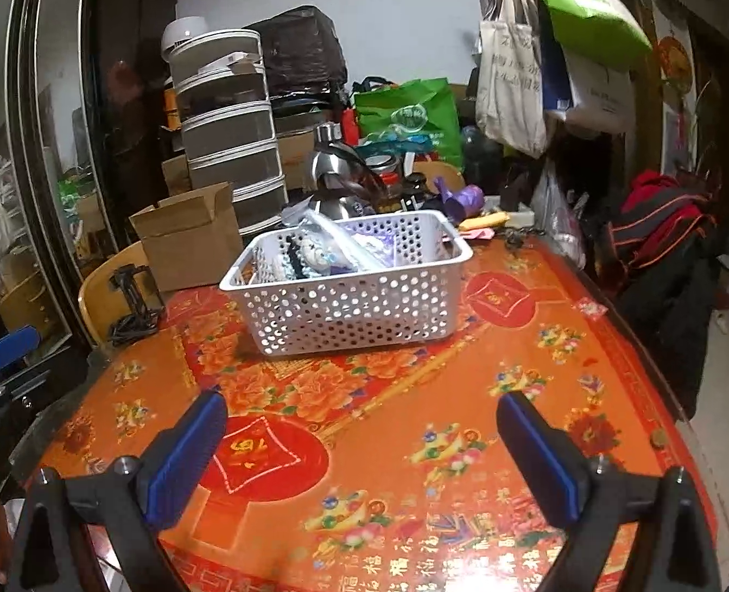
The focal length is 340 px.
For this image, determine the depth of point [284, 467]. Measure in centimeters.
Approximately 29.6 cm.
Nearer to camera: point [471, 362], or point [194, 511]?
Point [194, 511].
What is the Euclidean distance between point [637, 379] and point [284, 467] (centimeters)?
Approximately 42.8 cm.
